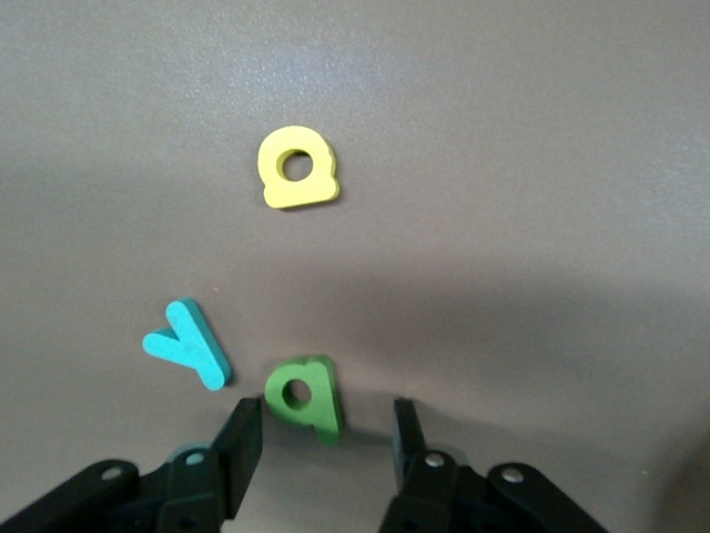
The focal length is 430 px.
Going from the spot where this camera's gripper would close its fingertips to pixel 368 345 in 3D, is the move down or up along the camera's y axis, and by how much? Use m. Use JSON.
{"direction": "up", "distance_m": 0.032}

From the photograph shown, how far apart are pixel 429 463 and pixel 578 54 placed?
13.1 cm

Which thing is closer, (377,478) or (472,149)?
(472,149)

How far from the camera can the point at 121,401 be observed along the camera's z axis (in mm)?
166

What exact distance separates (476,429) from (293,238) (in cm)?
9.6

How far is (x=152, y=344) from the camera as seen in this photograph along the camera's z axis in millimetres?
152

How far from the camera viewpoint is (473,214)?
14.5cm

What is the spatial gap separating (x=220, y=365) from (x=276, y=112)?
0.09 meters

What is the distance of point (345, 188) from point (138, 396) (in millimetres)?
113

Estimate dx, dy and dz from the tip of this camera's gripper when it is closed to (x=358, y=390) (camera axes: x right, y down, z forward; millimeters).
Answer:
(11, -15, -6)

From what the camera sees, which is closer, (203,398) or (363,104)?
(363,104)

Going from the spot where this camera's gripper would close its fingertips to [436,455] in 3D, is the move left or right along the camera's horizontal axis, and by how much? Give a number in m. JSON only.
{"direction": "right", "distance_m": 0.032}

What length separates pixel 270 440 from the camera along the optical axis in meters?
0.16

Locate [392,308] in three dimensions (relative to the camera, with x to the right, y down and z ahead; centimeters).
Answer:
(1.2, 1.4, 15.2)

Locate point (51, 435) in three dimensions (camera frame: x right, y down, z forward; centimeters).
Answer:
(-12.3, 6.7, 17.1)

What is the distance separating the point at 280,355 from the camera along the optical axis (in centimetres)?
15.8

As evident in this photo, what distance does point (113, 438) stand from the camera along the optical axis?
6.64 inches

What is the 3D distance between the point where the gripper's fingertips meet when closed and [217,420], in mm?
43

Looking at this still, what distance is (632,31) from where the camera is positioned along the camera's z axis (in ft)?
0.43

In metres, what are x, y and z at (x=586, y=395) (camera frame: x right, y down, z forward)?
(0.081, 0.045, 0.151)

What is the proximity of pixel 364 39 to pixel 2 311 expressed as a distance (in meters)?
0.17

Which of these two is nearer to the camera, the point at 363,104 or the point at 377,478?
the point at 363,104

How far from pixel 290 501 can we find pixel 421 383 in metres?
0.07

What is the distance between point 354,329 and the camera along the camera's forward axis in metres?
0.15

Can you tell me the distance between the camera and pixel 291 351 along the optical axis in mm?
157
